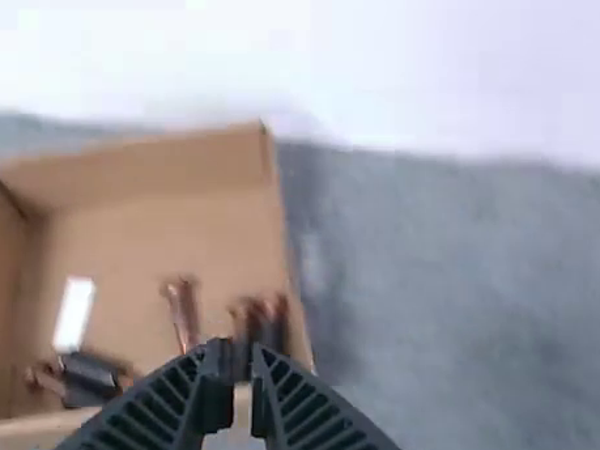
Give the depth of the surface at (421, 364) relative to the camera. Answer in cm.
about 37.1 cm
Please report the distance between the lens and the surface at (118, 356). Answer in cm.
about 37.4 cm
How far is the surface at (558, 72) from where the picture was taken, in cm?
about 39.4 cm
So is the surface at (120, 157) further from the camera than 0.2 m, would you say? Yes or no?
yes
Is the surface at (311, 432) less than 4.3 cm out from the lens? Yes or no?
no
